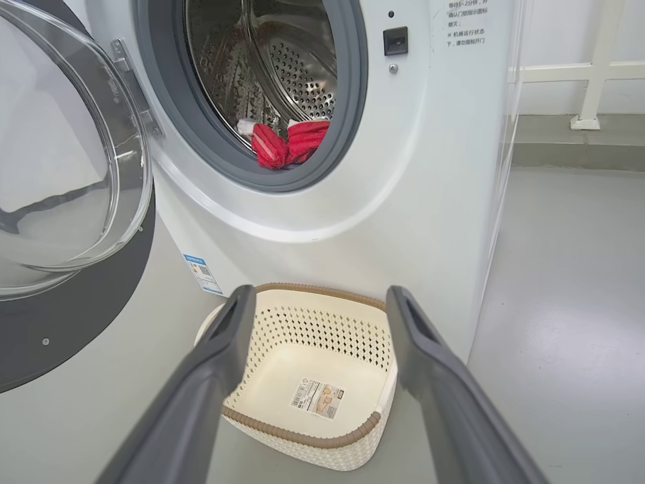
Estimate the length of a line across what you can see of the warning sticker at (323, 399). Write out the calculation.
Actual size ≈ 7.1 cm
Edge pixels: (296, 390), (339, 404)
Apparent size = sqrt((339 - 296)^2 + (404 - 390)^2) = 45 px
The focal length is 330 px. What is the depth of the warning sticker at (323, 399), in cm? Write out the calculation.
Depth = focal length * actual size / apparent size = 330 * 7.1 / 45 = 52.1 cm
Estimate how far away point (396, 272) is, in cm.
43.4
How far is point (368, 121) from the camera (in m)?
0.35
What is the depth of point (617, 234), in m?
0.65
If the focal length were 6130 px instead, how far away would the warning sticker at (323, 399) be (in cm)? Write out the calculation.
Depth = focal length * actual size / apparent size = 6130 * 7.1 / 45 = 967.2 cm
